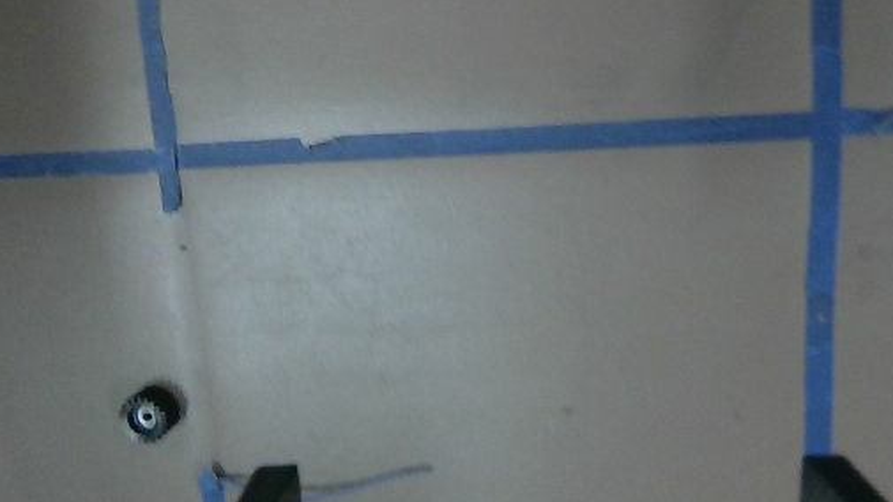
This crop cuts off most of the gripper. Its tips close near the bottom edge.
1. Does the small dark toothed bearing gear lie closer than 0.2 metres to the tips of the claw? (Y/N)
N
